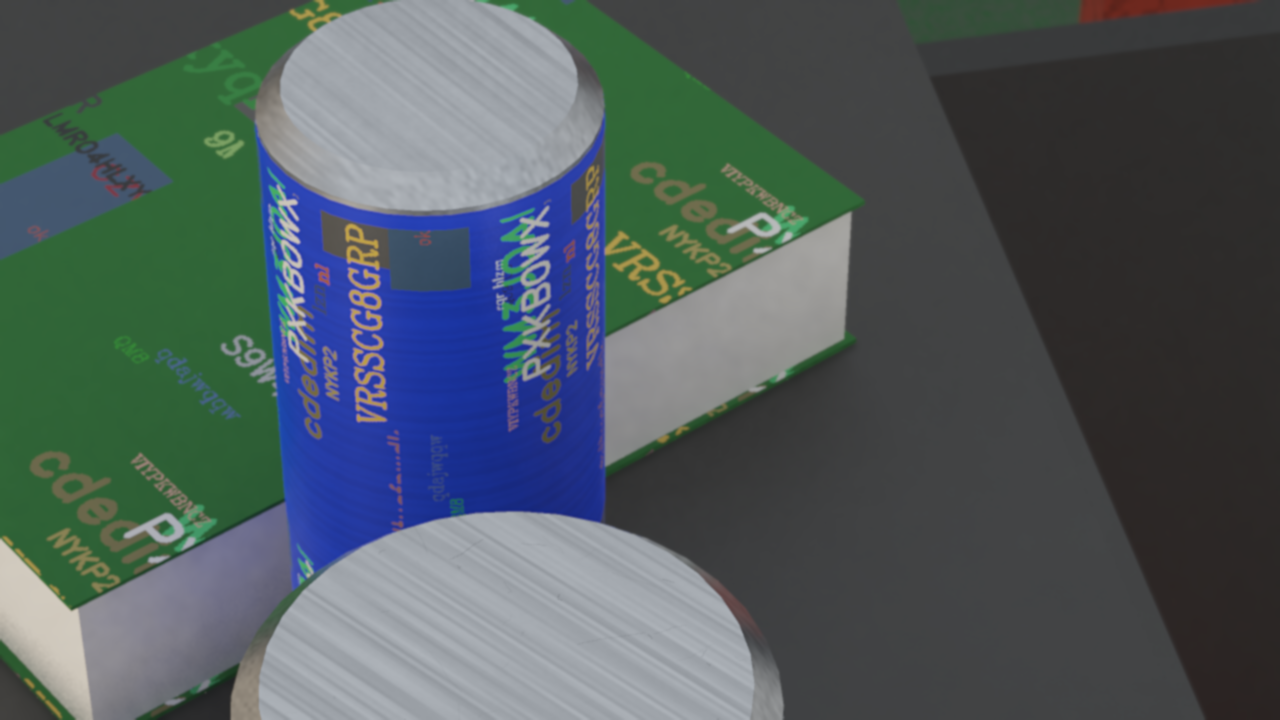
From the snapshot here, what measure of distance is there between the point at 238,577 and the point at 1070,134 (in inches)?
26.84

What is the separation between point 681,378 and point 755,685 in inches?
7.89

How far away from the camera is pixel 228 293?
25.30 inches

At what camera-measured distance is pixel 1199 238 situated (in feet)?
4.21

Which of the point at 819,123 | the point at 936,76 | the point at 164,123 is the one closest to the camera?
the point at 164,123

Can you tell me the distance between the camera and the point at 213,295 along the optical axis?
25.28 inches

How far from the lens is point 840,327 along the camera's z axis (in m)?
0.69

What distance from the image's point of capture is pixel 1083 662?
62.1 centimetres

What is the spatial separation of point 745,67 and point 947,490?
141 mm

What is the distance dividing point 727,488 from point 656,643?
0.19 m

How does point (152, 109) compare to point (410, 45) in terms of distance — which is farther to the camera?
point (152, 109)

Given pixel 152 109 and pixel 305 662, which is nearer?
pixel 305 662

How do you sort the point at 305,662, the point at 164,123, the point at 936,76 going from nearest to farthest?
the point at 305,662 < the point at 164,123 < the point at 936,76

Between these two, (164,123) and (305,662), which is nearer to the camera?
(305,662)

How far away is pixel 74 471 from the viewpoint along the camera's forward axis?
605 mm

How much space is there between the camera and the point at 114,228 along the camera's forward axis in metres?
0.66

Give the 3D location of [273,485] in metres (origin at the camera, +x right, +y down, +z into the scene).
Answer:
(-0.064, 0.022, 0.603)

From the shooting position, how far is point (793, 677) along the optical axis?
0.62m

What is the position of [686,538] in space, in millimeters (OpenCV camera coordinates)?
(9, 33, 645)

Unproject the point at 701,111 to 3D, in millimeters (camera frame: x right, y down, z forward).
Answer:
(12, -49, 687)

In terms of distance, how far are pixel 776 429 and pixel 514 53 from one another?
0.16m

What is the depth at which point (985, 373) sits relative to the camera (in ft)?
2.24

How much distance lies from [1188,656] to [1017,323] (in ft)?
2.51
